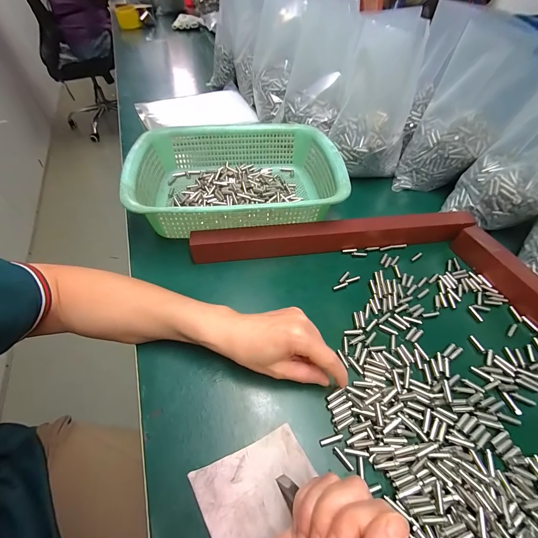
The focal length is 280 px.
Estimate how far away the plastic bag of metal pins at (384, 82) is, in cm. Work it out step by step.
Edges: (397, 8), (357, 177)
Actual span ≈ 28.7 cm
Span in pixels = √((397 − 357)² + (177 − 8)²) = 174 px
Depth = focal length × actual span / span in pixels = 280 × 28.7 / 174 = 46.2 cm
